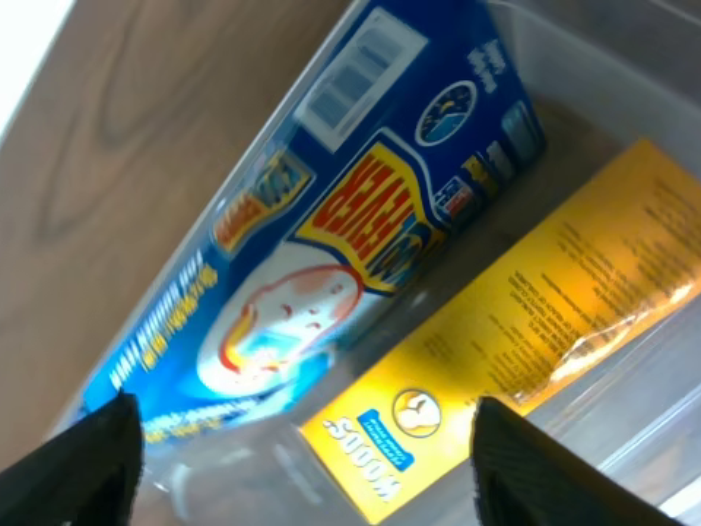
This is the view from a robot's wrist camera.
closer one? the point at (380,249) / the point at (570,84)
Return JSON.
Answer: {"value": "point at (380,249)"}
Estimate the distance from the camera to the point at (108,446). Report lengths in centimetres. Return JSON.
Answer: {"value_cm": 7.7}
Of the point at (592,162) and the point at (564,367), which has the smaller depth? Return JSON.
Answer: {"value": "point at (564,367)"}
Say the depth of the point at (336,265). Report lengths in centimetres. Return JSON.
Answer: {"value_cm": 14.7}
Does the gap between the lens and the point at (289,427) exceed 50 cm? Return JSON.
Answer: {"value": false}
